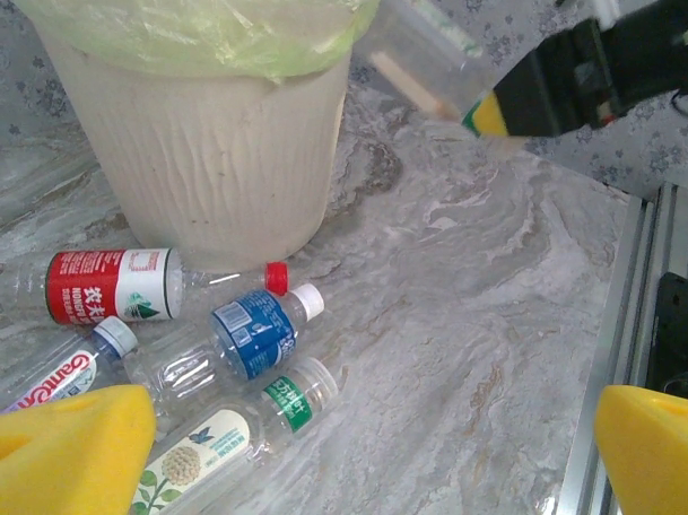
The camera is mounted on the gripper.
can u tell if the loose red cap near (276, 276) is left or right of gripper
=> Left for the loose red cap near (276, 276).
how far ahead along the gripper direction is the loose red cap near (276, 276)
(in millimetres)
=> 281 millimetres.
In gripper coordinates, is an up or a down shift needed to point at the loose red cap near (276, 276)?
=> The gripper should go down.
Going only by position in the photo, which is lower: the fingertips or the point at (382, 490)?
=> The point at (382, 490) is lower in the photo.
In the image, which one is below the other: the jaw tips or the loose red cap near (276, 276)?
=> The jaw tips appear below the loose red cap near (276, 276) in the image.
